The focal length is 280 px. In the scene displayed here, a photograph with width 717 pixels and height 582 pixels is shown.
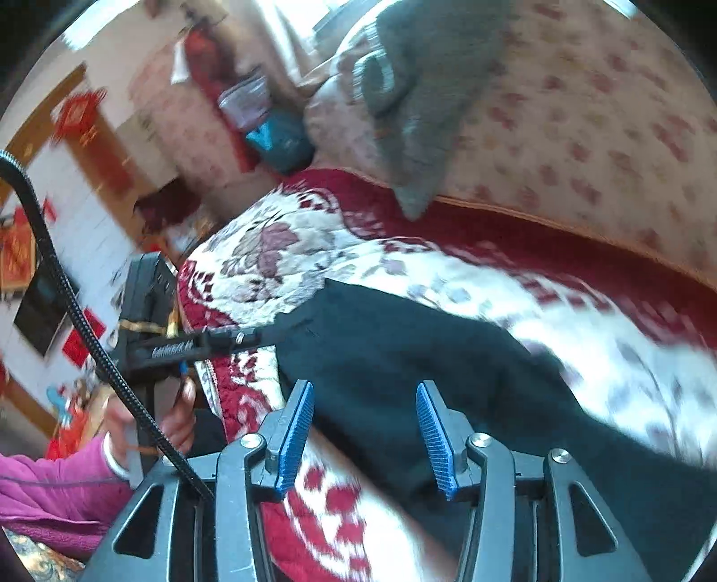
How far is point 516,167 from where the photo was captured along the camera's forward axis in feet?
0.975

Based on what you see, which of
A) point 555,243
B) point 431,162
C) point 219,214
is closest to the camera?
point 555,243

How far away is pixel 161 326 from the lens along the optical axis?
21.3 centimetres

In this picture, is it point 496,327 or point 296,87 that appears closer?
point 496,327

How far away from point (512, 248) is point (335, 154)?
57.1 centimetres

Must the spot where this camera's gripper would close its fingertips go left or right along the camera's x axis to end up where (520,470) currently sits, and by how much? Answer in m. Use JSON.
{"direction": "right", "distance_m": 0.045}

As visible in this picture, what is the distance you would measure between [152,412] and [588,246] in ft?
1.621

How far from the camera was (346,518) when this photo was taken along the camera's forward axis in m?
0.170

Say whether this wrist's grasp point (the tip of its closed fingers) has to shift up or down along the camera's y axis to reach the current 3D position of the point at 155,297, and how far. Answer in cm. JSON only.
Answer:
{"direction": "up", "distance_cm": 5.5}

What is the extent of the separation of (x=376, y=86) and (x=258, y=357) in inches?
20.40

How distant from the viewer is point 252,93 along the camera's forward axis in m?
0.651

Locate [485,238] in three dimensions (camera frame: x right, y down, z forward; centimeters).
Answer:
(18.3, -11.7, 36.5)

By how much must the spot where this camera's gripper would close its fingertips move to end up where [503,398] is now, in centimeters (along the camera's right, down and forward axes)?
(8.4, 1.2, 1.5)

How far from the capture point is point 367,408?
0.198 metres

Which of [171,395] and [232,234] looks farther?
[232,234]

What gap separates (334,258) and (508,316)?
35.9 centimetres

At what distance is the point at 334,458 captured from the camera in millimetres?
212

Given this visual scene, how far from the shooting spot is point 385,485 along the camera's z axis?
6.69 inches

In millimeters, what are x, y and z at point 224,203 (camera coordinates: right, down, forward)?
(-772, -653, 1341)

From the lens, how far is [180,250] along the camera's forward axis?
1.248 metres

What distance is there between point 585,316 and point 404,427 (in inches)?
7.90

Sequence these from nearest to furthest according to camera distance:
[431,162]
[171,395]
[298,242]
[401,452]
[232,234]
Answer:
[401,452], [171,395], [431,162], [298,242], [232,234]

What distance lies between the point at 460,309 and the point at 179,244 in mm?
1499

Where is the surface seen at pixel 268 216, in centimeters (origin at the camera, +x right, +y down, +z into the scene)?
(-21.5, -23.8, 59.4)

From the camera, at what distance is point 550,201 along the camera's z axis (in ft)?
0.904

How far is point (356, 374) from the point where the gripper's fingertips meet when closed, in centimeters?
9.3

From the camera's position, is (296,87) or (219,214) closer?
(296,87)
